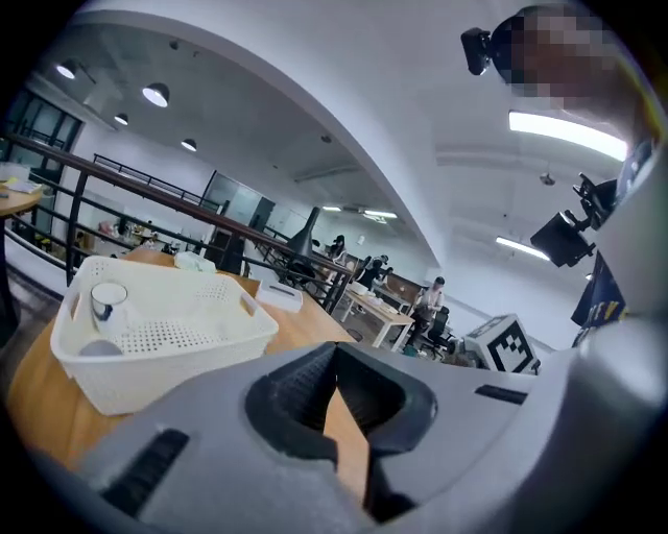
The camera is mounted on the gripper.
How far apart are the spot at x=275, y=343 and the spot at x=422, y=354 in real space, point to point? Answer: 3.56 meters
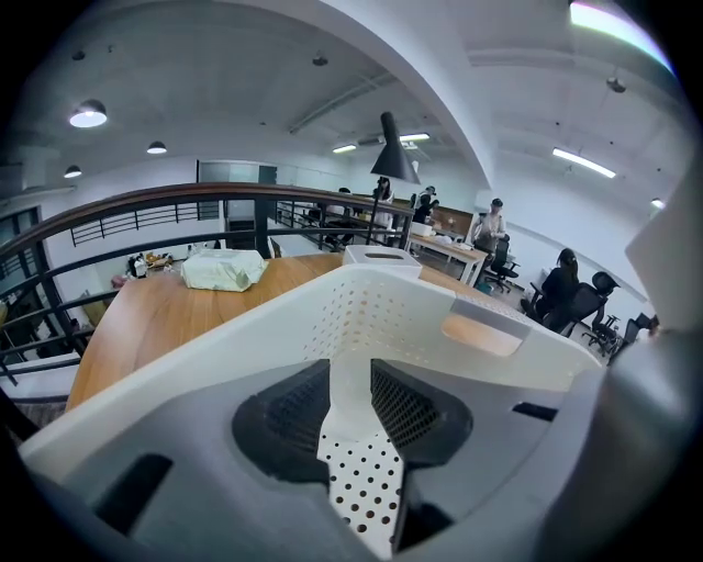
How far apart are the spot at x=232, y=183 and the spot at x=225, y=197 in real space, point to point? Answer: 0.06 meters
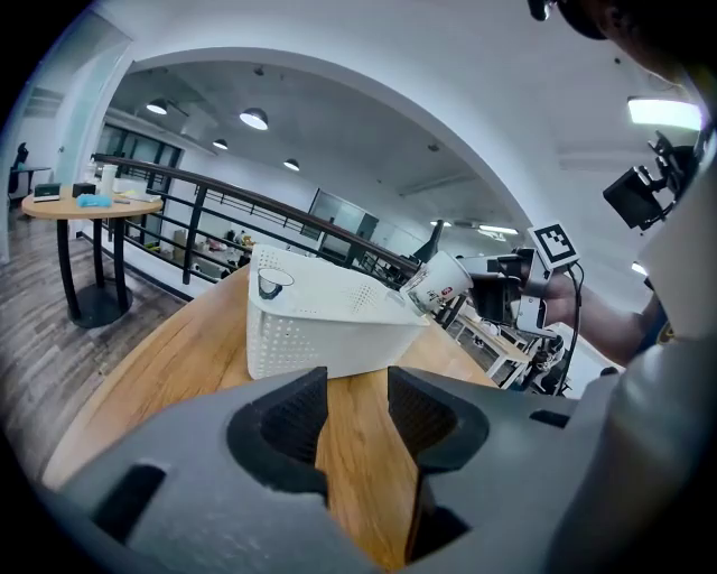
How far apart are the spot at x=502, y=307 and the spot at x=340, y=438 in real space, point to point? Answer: 0.30 meters
